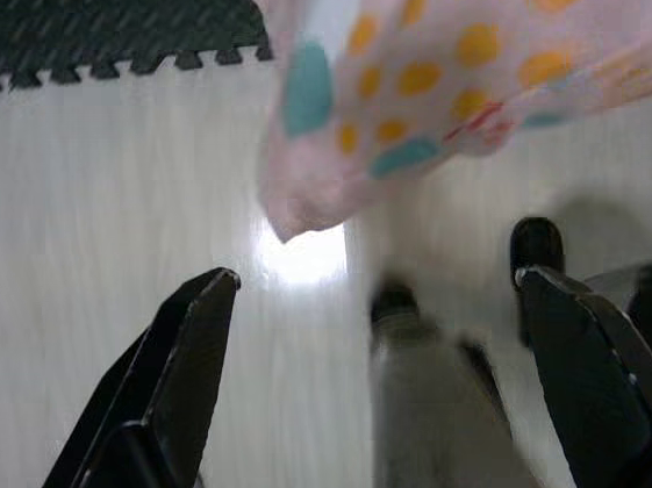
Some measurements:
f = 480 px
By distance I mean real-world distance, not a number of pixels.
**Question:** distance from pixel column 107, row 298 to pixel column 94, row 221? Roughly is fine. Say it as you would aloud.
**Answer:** One hundred six millimetres.

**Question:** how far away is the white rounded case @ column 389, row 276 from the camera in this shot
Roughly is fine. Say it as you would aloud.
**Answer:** No white rounded case in view.

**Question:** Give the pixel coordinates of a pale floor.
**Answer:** column 122, row 249

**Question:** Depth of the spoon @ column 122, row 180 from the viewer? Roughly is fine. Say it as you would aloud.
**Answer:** Not visible.

